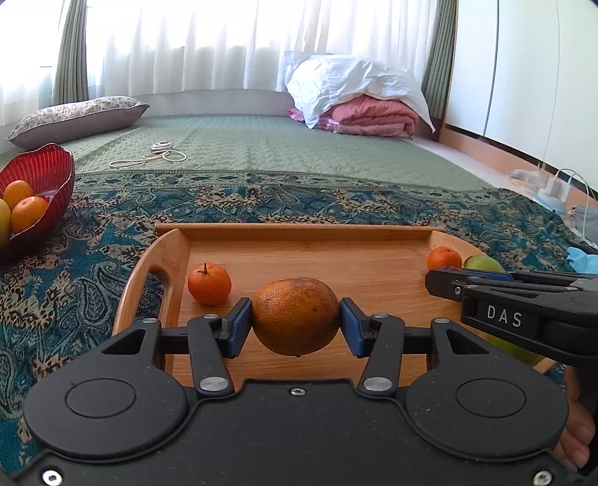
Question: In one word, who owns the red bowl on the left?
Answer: Unknown

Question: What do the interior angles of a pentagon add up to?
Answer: The interior angles of a pentagon add up to 540 degrees.

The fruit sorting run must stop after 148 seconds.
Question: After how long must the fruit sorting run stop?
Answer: After 148 seconds

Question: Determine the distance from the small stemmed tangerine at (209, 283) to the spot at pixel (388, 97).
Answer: 52.3 inches

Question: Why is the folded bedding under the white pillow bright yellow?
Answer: It's pink, not yellow.

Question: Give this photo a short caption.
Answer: Gripper holding an orange over a tray

